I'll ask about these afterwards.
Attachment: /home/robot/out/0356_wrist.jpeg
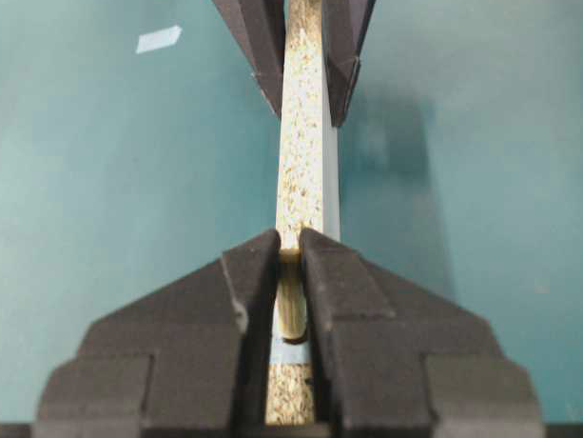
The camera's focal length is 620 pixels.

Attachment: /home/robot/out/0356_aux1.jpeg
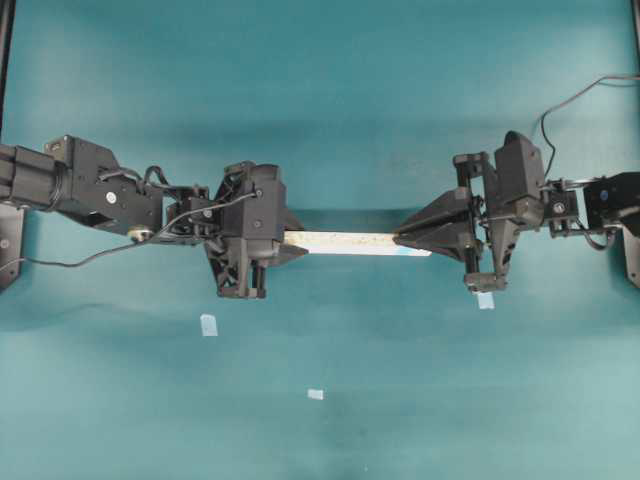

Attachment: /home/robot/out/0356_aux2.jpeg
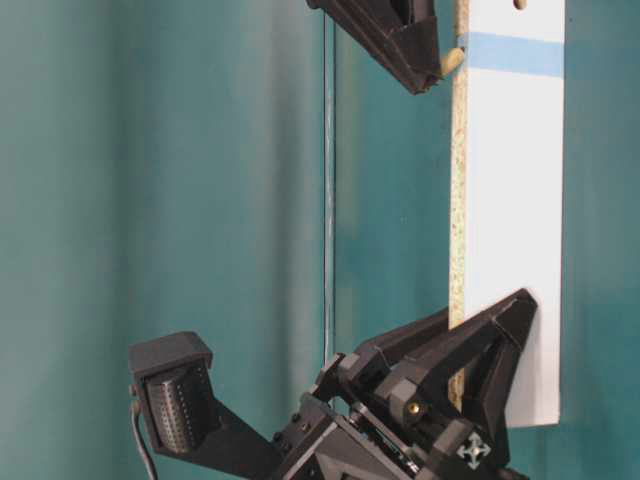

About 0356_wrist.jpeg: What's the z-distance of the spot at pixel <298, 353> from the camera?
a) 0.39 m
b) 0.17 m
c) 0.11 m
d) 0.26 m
b) 0.17 m

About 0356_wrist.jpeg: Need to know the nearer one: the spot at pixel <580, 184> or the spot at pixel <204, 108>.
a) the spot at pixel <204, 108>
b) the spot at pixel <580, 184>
b) the spot at pixel <580, 184>

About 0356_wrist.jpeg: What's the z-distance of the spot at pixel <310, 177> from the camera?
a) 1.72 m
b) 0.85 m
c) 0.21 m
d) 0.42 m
c) 0.21 m

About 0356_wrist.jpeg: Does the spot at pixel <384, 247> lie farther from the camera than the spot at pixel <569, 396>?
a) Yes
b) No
a) Yes

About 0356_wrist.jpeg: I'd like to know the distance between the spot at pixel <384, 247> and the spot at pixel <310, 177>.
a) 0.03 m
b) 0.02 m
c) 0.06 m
c) 0.06 m

